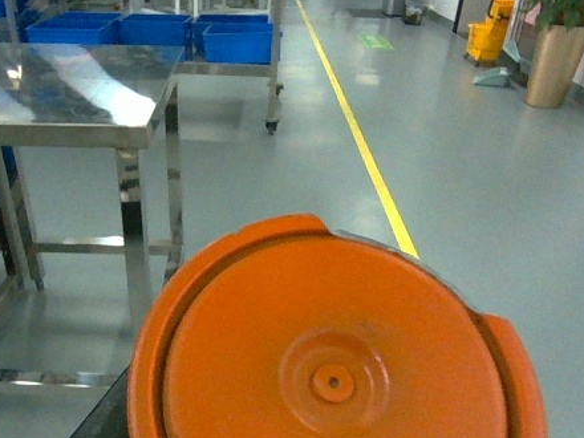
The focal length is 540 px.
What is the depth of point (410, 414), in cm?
6.6
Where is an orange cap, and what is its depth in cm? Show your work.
Position in the image: (321, 393)
Edges: (130, 377), (534, 377)
Span in pixels = 534 - 130 = 404 px
True span ~ 5.1 cm
Distance from the camera = focal length * true span / span in pixels = 540 * 5.1 / 404 = 6.8 cm
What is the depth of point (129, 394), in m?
0.068
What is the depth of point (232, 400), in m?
0.067
